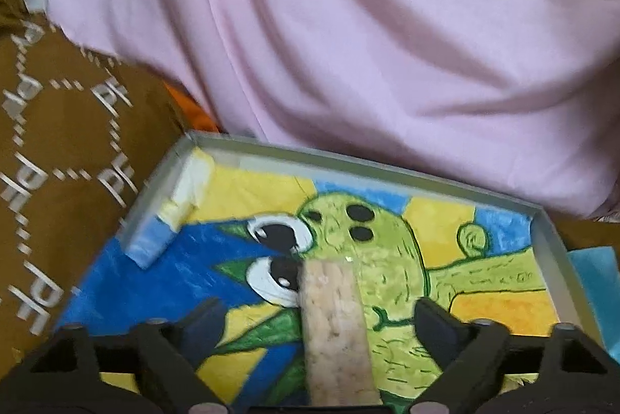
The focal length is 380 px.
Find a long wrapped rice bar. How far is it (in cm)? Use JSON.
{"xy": [336, 329], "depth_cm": 20.8}
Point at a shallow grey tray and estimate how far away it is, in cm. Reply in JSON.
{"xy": [556, 248], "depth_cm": 30.2}
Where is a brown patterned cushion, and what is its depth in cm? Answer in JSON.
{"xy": [2, 193], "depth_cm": 16.6}
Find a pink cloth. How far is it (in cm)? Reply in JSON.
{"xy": [366, 31], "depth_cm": 33.7}
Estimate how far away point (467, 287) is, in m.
0.286
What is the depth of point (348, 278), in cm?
23.7
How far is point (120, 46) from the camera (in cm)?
32.6
